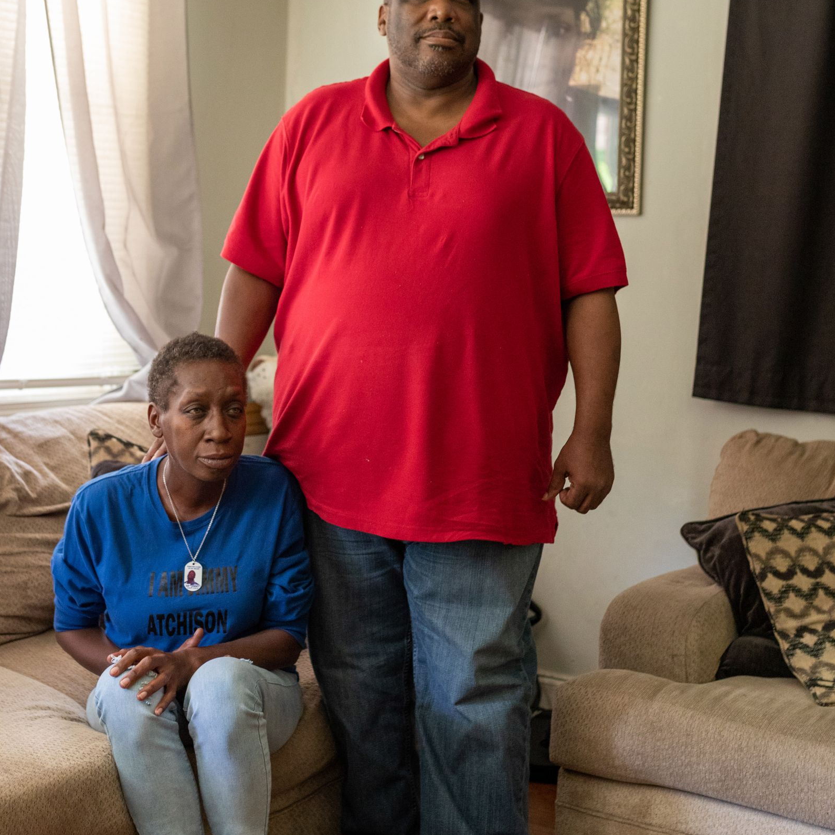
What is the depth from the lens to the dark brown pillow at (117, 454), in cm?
287.9
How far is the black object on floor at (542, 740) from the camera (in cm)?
313.5
